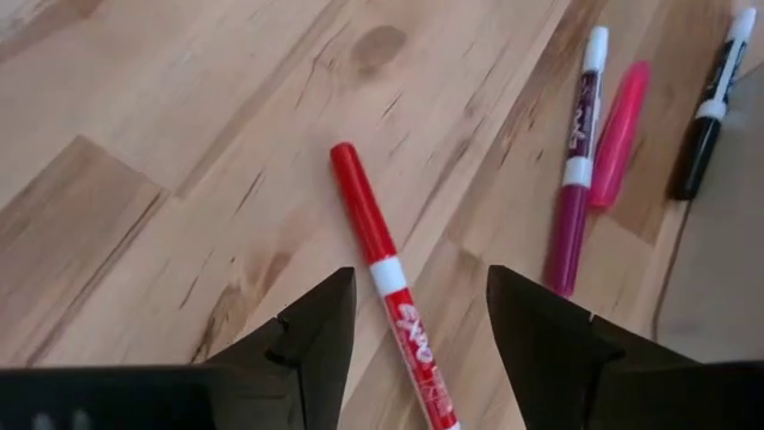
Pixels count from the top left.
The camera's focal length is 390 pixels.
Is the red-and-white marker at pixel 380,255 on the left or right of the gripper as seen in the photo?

Left, that's it.

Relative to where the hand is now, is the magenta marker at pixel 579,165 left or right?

Right for the magenta marker at pixel 579,165.

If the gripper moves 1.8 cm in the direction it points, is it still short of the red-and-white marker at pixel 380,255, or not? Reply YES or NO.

YES

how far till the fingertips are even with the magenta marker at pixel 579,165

Approx. 66 mm.

